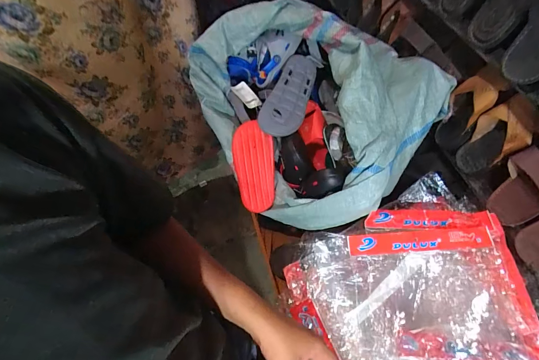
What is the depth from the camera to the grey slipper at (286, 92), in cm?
68.1
